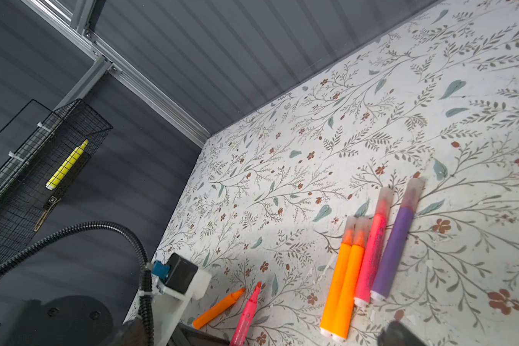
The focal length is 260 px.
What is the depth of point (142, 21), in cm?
66.8
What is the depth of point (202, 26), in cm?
63.2
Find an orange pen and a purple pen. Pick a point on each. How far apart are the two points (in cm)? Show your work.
Orange pen: at (338, 276), depth ≈ 29.5 cm
Purple pen: at (405, 215), depth ≈ 27.8 cm
Difference across the image ≈ 9.4 cm
Depth difference = 29.5 - 27.8 = 1.7 cm
Total distance = √(difference across the image² + depth difference²) = √(9.4² + 1.7²) = 9.6 cm
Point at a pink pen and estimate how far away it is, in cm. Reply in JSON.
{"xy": [249, 309], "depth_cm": 34.7}
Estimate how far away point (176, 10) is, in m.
0.617
